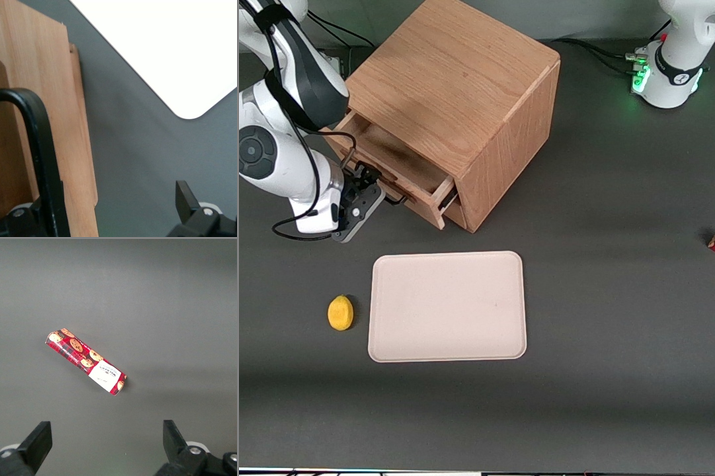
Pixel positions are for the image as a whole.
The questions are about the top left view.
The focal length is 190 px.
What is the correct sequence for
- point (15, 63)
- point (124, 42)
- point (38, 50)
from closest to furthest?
point (15, 63) → point (38, 50) → point (124, 42)

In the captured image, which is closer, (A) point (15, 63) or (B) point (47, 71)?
(A) point (15, 63)

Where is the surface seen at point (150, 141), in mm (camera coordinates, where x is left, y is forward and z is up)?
(-64, 380, -47)

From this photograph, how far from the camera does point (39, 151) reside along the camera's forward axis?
4.23 inches

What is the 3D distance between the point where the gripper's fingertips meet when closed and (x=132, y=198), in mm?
292

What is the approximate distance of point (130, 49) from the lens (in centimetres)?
35.2

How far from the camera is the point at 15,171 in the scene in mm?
134

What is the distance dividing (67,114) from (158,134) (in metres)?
0.21

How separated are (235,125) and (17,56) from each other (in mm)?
342

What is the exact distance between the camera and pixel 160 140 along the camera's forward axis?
14.69 inches

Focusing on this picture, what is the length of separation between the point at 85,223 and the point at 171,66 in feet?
0.92

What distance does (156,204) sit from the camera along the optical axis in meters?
0.40

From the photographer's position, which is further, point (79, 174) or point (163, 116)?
point (163, 116)

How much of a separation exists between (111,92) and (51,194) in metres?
0.29

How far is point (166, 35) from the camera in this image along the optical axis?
0.33 metres

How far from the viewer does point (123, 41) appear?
1.156 ft

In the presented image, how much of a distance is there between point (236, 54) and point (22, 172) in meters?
0.34

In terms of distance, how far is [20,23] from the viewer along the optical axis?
15.7cm

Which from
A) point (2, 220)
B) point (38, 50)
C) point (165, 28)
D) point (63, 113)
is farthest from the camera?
point (165, 28)

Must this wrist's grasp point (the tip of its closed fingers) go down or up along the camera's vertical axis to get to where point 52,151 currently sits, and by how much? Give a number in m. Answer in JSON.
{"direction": "up", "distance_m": 0.034}

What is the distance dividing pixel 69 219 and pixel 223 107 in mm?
298

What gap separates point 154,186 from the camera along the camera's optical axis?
1.298ft

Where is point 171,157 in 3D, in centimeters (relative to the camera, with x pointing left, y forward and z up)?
(-10.6, 37.3, -7.8)

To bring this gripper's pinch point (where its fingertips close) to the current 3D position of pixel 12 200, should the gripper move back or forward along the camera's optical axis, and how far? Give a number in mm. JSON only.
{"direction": "back", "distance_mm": 28}

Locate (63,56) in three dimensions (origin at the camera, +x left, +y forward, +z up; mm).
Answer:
(64, 226, 72)

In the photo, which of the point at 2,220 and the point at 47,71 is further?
the point at 47,71

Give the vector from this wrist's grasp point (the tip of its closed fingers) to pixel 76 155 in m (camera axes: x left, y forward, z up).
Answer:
(0.049, 0.071, 0.010)
